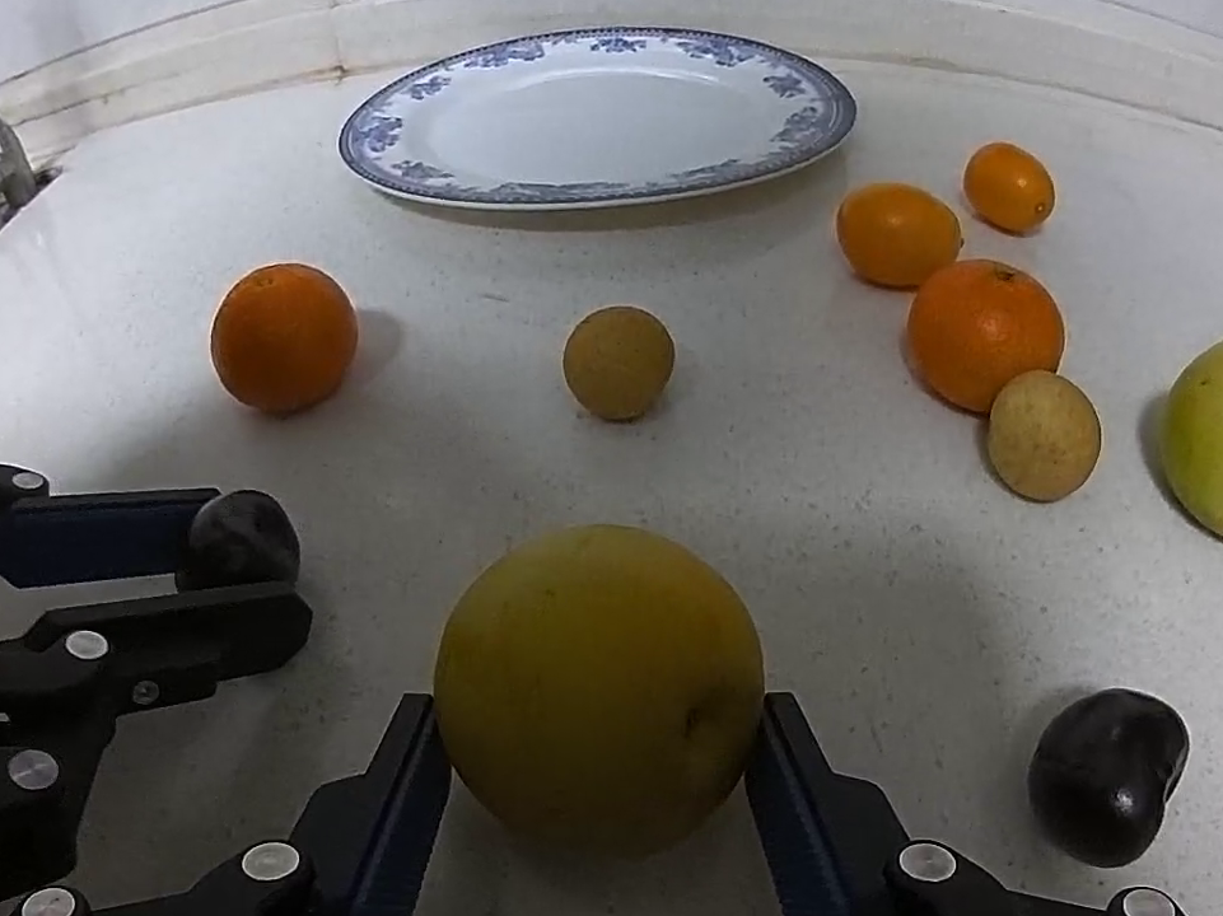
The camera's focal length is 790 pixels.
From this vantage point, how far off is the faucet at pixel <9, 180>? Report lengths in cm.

Close to 36.5 cm.

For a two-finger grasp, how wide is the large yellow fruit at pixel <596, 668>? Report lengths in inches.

Maybe 1.7 in.

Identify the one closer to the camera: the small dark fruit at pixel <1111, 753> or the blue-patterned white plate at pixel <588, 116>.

The small dark fruit is in front.

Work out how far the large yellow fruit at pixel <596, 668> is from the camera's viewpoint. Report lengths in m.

I'd estimate 0.092 m.

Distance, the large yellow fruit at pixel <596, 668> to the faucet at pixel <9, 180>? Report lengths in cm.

It's about 51.6 cm.

